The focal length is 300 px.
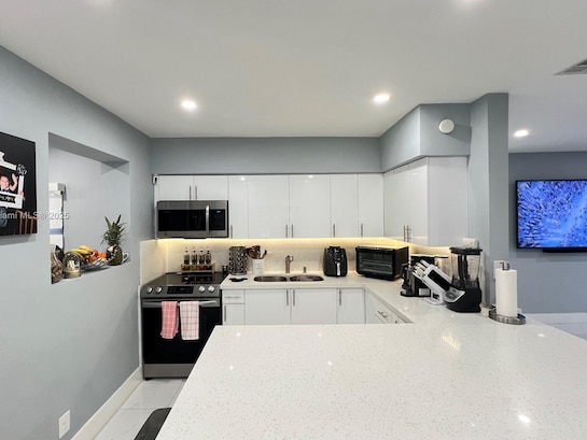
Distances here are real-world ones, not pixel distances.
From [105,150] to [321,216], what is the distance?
2.30m

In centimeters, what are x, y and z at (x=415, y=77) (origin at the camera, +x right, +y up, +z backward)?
(79, 94, -202)

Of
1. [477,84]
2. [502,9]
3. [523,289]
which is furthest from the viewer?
[523,289]

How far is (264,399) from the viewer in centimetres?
108

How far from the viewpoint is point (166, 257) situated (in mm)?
3738

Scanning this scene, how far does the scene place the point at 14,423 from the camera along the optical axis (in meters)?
1.53

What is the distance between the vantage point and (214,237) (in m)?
3.37

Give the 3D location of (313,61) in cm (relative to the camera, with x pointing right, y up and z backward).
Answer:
(11, 92, -174)

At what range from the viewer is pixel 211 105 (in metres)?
2.41

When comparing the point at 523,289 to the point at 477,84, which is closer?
the point at 477,84

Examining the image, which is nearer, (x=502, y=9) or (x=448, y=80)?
(x=502, y=9)

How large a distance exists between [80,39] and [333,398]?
1.98 meters

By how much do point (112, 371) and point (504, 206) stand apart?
11.3 feet

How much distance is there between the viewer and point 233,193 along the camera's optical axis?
3.49 metres

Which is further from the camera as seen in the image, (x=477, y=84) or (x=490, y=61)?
(x=477, y=84)

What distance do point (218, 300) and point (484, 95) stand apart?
296cm

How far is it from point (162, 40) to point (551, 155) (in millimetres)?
5617

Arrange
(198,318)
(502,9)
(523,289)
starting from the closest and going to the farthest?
1. (502,9)
2. (198,318)
3. (523,289)

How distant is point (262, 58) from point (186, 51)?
0.41 m

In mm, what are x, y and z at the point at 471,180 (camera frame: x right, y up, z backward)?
(1454, 331, -2570)

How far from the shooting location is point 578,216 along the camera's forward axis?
4604mm

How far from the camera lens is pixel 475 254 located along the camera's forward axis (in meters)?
2.35

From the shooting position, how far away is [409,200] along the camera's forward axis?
2.91 metres
